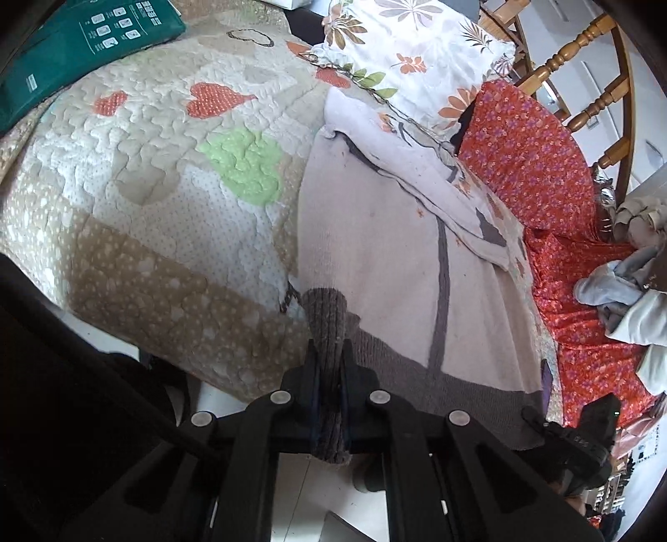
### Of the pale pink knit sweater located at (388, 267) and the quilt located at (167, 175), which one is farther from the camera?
pale pink knit sweater

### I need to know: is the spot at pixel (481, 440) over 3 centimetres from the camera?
yep

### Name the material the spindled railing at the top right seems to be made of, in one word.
Wood

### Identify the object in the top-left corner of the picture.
It is a dark green package with white printed icons on it.

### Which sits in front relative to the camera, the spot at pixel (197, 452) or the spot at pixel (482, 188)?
spot at pixel (197, 452)

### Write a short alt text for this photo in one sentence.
A robot gripper holds the cuff of a pale pink and grey knit garment spread over a patterned quilt on a bed.

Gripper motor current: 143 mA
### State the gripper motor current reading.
143 mA

